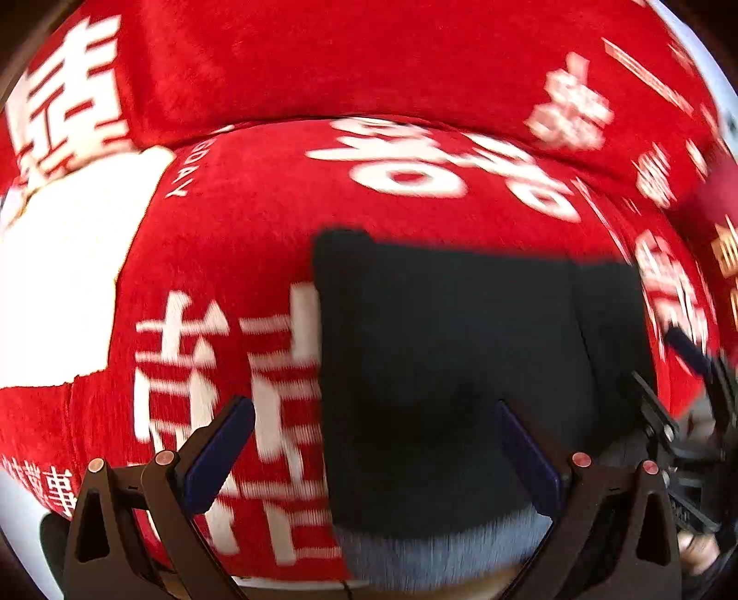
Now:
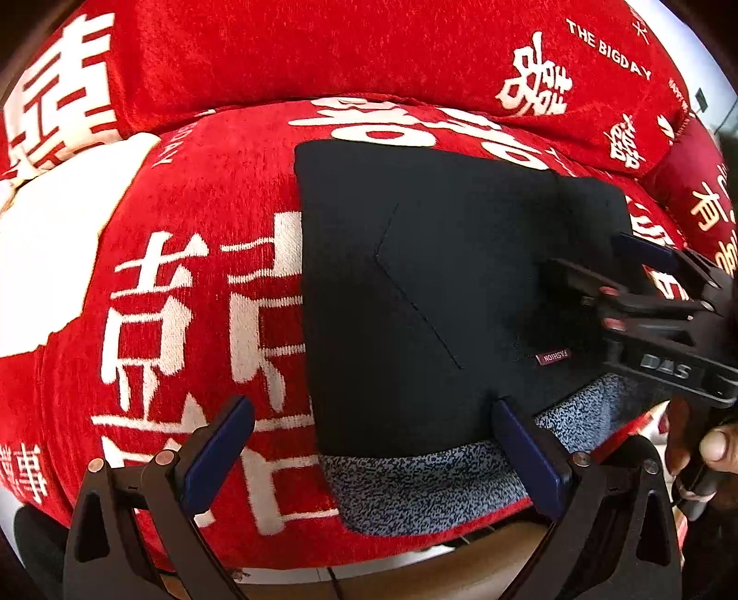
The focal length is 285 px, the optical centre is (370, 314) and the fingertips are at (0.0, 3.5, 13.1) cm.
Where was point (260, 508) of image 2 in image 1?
[280, 547]
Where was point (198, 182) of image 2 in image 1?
[213, 235]
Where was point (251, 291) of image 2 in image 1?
[272, 379]
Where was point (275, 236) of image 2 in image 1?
[293, 312]
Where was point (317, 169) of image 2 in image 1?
[336, 266]
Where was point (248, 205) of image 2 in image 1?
[265, 273]
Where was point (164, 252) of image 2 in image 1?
[185, 318]
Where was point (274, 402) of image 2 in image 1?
[294, 475]
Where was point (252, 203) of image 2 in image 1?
[269, 271]
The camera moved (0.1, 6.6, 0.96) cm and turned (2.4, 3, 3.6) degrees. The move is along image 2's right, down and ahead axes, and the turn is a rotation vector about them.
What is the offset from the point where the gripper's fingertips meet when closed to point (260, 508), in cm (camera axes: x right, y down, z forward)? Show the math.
In image 1: (280, 547)
Lens distortion: too large to triangulate
Depth by eye: about 12.1 cm
Right of the camera: about -6.0 cm
Down from the camera: about 10.7 cm
From the fingertips = (right, down, depth) - fingertips = (-6.0, 10.7, 12.1) - (0.0, 3.5, 13.1) = (-6.0, 7.2, -1.0) cm
Is that point where the fingertips would close? no
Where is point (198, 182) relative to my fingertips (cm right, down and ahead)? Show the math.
In image 1: (213, 235)
Lens distortion: too large to triangulate
Depth by eye: about 20.8 cm
Right of the camera: about -16.0 cm
Down from the camera: about -12.2 cm
From the fingertips = (right, down, depth) - fingertips = (-16.0, -12.2, 20.8) - (0.0, 3.5, 13.1) = (-16.0, -15.7, 7.7) cm
Is that point where the fingertips would close? no
